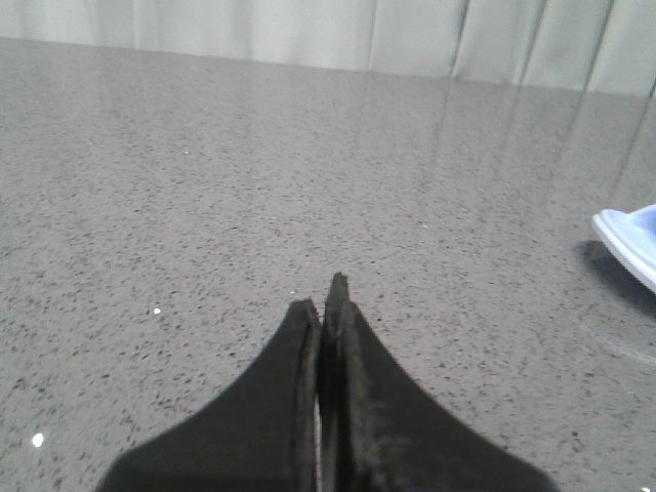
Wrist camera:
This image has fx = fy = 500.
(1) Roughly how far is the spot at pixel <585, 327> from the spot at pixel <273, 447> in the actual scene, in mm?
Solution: ~263 millimetres
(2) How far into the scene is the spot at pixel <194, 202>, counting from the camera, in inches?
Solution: ~14.0 inches
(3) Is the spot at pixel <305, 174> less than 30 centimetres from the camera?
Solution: no
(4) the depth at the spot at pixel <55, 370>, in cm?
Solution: ~22.0 centimetres
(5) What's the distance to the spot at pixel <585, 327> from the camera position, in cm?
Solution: ~27.7 centimetres
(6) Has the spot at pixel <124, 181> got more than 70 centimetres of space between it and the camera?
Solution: no
